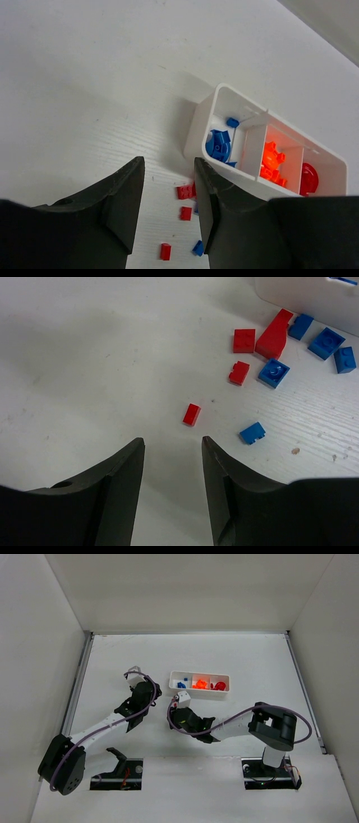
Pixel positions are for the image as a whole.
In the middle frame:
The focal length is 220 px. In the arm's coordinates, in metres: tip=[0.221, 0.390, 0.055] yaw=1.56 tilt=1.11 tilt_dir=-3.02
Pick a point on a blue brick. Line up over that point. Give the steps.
Blue brick: at (252, 433)
Spot straight below the gripper: (184, 445)
Error right in the picture ≈ 0.053 m
Error up in the picture ≈ 0.007 m
Picture right, in the arm's axes = (cos(yaw), sin(yaw)) = (cos(1.56), sin(1.56)) = (0.011, 1.000)
Picture up, in the arm's axes = (-sin(yaw), cos(yaw)) = (-1.000, 0.011)
Move = error right * picture right + error up * picture up = 0.053 * (0.011, 1.000) + 0.007 * (-1.000, 0.011) = (-0.006, 0.053) m
Target = tip + move = (0.221, 0.390) + (-0.006, 0.053) = (0.215, 0.443) m
Length of the move = sqrt((-0.006)^2 + 0.053^2) = 0.053 m
Lined up before the move (within 0.02 m)? 0.053 >= 0.02, so no
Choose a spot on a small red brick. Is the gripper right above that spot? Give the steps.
Small red brick: at (191, 414)
Spot straight below the gripper: (184, 445)
Error right in the picture ≈ 0.009 m
Error up in the picture ≈ 0.023 m
Picture right, in the arm's axes = (cos(yaw), sin(yaw)) = (cos(1.56), sin(1.56)) = (0.011, 1.000)
Picture up, in the arm's axes = (-sin(yaw), cos(yaw)) = (-1.000, 0.011)
Move = error right * picture right + error up * picture up = 0.009 * (0.011, 1.000) + 0.023 * (-1.000, 0.011) = (-0.023, 0.009) m
Target = tip + move = (0.221, 0.390) + (-0.023, 0.009) = (0.198, 0.399) m
Length of the move = sqrt((-0.023)^2 + 0.009^2) = 0.025 m
Lined up (within 0.02 m)? 0.025 >= 0.02, so no
